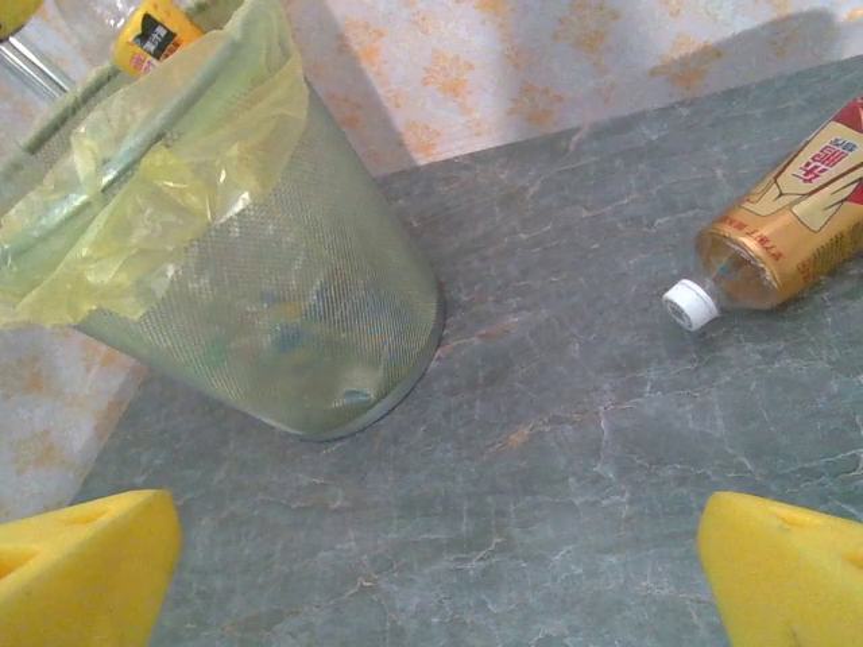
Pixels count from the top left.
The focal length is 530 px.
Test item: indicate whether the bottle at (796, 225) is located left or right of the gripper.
right
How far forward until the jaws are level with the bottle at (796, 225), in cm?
22.4
